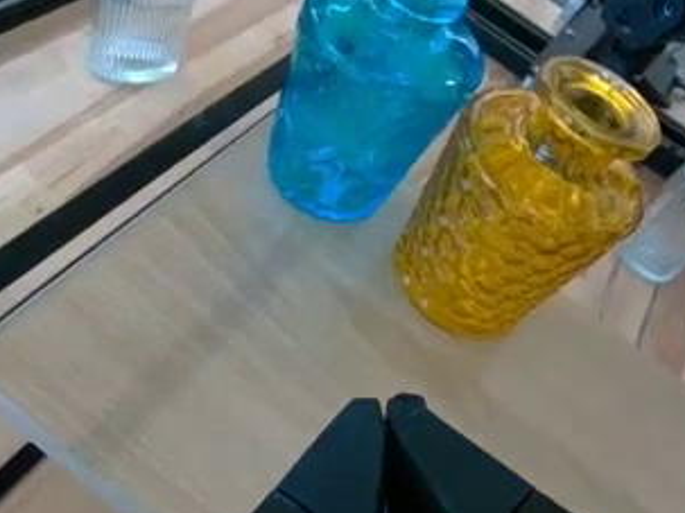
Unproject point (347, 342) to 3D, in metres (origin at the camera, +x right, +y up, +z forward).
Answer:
(0.001, -0.032, 0.273)

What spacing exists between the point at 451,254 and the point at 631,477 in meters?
0.114

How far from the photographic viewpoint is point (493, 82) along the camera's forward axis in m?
0.717

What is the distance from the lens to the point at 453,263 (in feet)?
0.905

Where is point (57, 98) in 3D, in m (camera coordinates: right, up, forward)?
(-0.194, 0.107, 0.500)

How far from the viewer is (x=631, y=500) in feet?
0.907

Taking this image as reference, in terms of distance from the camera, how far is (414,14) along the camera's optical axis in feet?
0.835

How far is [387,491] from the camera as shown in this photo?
8.6 centimetres

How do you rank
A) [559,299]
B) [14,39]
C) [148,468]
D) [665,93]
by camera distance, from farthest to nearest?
1. [665,93]
2. [14,39]
3. [559,299]
4. [148,468]

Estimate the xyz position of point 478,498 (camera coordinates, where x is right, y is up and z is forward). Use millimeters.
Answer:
(13, -24, 72)

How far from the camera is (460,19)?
26.6 centimetres

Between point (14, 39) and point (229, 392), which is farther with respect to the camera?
point (14, 39)

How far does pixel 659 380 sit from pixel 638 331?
0.262 meters

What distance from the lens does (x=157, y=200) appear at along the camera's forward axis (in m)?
0.281

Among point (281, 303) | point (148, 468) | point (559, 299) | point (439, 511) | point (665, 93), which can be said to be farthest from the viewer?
point (665, 93)

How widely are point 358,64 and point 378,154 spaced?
0.037m

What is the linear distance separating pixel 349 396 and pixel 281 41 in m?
0.445

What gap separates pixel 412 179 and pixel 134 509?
0.195 meters

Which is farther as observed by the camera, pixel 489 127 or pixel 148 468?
pixel 489 127

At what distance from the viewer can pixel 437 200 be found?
27.7 cm

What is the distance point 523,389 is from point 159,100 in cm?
35.9

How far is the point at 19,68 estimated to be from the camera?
0.504 metres

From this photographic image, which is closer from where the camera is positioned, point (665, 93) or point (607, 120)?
point (607, 120)
